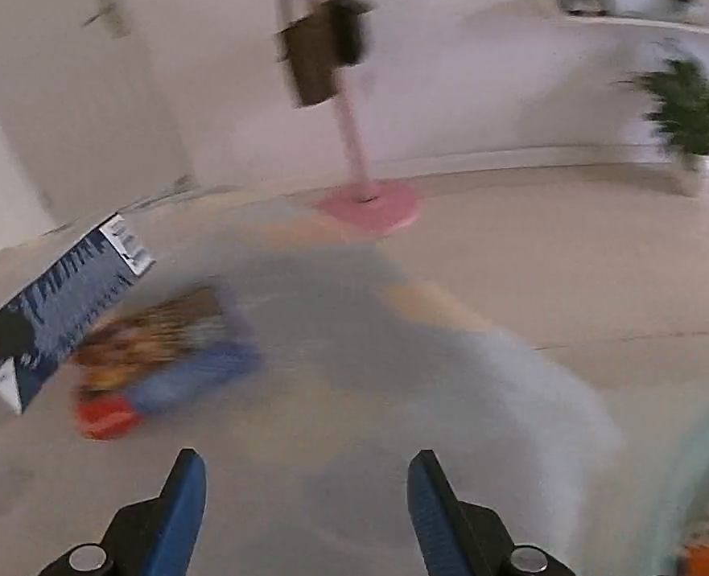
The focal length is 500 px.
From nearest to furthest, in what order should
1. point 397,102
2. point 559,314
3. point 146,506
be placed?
1. point 146,506
2. point 559,314
3. point 397,102

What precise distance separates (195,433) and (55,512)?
0.256 feet

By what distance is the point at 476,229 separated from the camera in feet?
4.99

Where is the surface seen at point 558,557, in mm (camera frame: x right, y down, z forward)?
(72, 89, 140)

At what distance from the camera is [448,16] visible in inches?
56.81

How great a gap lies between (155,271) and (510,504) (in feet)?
0.81

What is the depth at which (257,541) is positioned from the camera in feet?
0.52

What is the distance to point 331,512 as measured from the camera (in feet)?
0.53

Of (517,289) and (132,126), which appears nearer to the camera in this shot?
(517,289)

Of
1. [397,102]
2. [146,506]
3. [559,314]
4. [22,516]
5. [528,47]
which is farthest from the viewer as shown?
[397,102]

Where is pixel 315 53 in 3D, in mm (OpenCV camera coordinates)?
(-97, -654, 1266)

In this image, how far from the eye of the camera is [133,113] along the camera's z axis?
1737 mm

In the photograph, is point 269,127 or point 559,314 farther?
point 269,127

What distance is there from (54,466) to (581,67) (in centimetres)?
182.4

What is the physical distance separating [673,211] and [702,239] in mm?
163

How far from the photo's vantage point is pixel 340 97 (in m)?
1.44

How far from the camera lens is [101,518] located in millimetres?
171

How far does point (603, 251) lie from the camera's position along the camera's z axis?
1.33 metres

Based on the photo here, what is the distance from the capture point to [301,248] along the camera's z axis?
286 mm

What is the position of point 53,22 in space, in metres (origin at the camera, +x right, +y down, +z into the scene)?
(-1.120, -1.081, 1.462)

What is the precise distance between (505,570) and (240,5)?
1.76 meters

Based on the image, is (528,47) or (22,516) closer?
(22,516)

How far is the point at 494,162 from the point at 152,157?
4.408ft
